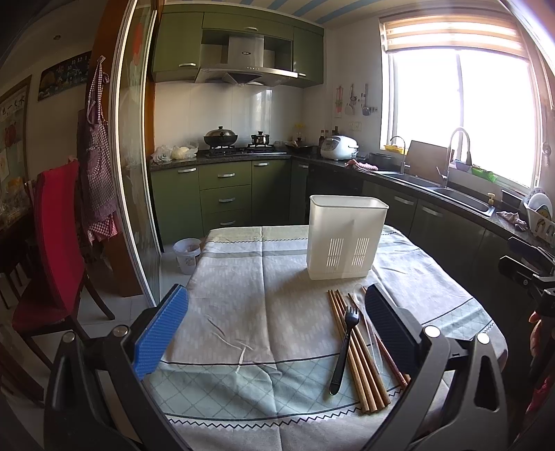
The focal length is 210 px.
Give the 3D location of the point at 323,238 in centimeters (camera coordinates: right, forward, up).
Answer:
(8.5, 37.1, -1.9)

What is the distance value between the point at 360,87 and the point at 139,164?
6.555ft

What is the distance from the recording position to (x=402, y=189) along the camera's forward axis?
0.99 meters

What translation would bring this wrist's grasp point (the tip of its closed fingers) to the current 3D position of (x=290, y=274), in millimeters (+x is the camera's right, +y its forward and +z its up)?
(31, 301, -61)

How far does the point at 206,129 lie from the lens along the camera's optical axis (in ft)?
6.48

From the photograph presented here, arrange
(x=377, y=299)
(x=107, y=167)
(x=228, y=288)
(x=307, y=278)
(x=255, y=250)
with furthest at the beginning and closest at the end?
(x=107, y=167) → (x=255, y=250) → (x=307, y=278) → (x=228, y=288) → (x=377, y=299)

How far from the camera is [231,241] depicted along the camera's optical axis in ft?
1.80

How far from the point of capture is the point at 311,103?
2.21 metres

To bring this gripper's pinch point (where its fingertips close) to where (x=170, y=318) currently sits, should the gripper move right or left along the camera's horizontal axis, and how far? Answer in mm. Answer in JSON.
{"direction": "left", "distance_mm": 52}

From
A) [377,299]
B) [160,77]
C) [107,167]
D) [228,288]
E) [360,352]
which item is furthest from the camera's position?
[160,77]

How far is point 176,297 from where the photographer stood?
98 millimetres

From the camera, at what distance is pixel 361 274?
416 mm

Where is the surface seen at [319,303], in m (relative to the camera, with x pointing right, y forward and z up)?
(0.076, 0.353, -0.134)

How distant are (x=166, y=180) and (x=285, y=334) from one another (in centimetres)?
161.0

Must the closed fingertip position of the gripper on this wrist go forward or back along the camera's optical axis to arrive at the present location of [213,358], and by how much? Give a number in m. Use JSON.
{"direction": "forward", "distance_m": 0.114}

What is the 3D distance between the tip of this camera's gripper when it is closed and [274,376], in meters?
0.18

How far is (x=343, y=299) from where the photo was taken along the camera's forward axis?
1.167ft

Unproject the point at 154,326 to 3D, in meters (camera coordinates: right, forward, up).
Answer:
(-0.052, 0.074, -0.043)

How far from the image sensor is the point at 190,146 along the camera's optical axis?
1.94m

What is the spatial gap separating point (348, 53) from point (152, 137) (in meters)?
2.15

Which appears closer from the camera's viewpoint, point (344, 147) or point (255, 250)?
point (255, 250)

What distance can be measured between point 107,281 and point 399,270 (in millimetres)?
1897

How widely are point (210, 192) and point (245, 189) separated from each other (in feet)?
1.05

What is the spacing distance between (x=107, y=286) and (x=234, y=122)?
2004 mm

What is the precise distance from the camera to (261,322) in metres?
0.31

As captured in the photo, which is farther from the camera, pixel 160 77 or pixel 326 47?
pixel 326 47

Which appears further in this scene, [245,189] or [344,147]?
[245,189]
